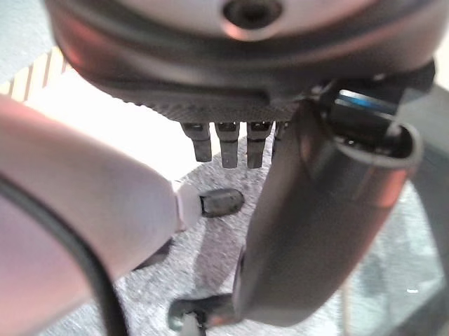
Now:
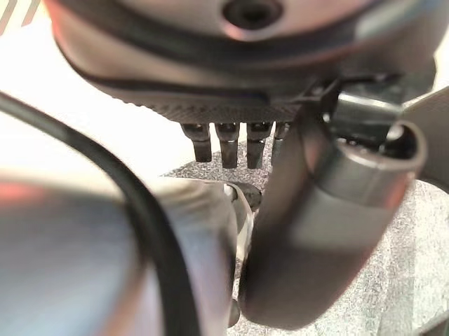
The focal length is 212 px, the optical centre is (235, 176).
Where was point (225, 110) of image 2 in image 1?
on the gripper
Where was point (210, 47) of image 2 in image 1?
on the gripper
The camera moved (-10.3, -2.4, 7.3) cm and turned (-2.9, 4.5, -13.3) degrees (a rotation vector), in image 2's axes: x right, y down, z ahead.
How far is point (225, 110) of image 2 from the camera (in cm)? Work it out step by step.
Match in image 1: it moves with the camera, so can't triangulate
Depth by eye ≈ 7.2 cm
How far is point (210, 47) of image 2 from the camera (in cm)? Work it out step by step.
Match in image 1: it moves with the camera, so can't triangulate
Depth by eye ≈ 4.8 cm
